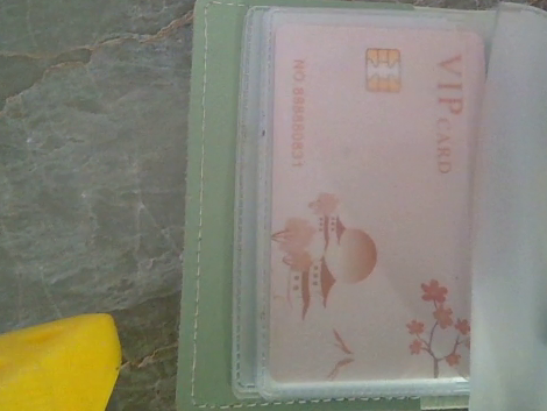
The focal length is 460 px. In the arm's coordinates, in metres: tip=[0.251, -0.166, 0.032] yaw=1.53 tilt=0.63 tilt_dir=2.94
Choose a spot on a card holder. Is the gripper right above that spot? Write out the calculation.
Card holder: pixel (219, 226)
Going straight down, the gripper lands at: (335, 313)
Offset right in the image ≈ -0.028 m
Offset up in the image ≈ 0.021 m
Image right, in the arm's axes = (cos(yaw), sin(yaw)) = (cos(1.53), sin(1.53)) = (0.041, 0.999)
Image up, in the arm's axes = (-sin(yaw), cos(yaw)) = (-0.999, 0.041)
Move = offset right × image right + offset up × image up = -0.028 × (0.041, 0.999) + 0.021 × (-0.999, 0.041) = (-0.022, -0.027) m
Goal = tip + move = (0.251, -0.166) + (-0.022, -0.027) = (0.229, -0.193) m
Distance to move = √((-0.022)² + (-0.027)²) = 0.035 m
Lined up (within 0.02 m)? 0.035 ≥ 0.02, so no
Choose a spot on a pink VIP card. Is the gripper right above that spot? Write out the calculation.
Pink VIP card: pixel (364, 226)
Going straight down, the gripper lands at: (335, 313)
Offset right in the image ≈ 0.007 m
Offset up in the image ≈ 0.020 m
Image right, in the arm's axes = (cos(yaw), sin(yaw)) = (cos(1.53), sin(1.53)) = (0.041, 0.999)
Image up, in the arm's axes = (-sin(yaw), cos(yaw)) = (-0.999, 0.041)
Move = offset right × image right + offset up × image up = 0.007 × (0.041, 0.999) + 0.020 × (-0.999, 0.041) = (-0.020, 0.008) m
Goal = tip + move = (0.251, -0.166) + (-0.020, 0.008) = (0.231, -0.158) m
Distance to move = √((-0.020)² + 0.008²) = 0.022 m
Lined up (within 0.02 m)? 0.022 ≥ 0.02, so no
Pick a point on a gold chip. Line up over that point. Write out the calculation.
Gold chip: pixel (378, 69)
Going straight down, the gripper lands at: (335, 313)
Offset right in the image ≈ 0.012 m
Offset up in the image ≈ 0.060 m
Image right, in the arm's axes = (cos(yaw), sin(yaw)) = (cos(1.53), sin(1.53)) = (0.041, 0.999)
Image up, in the arm's axes = (-sin(yaw), cos(yaw)) = (-0.999, 0.041)
Move = offset right × image right + offset up × image up = 0.012 × (0.041, 0.999) + 0.060 × (-0.999, 0.041) = (-0.059, 0.014) m
Goal = tip + move = (0.251, -0.166) + (-0.059, 0.014) = (0.192, -0.152) m
Distance to move = √((-0.059)² + 0.014²) = 0.061 m
Lined up before the move (within 0.02 m)? 0.061 ≥ 0.02, so no
